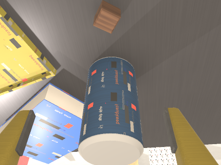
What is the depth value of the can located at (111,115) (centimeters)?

20 cm

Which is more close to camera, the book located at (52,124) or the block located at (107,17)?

the block

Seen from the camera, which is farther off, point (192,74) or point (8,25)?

point (192,74)

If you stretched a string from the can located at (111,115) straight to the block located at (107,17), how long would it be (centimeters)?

10 cm

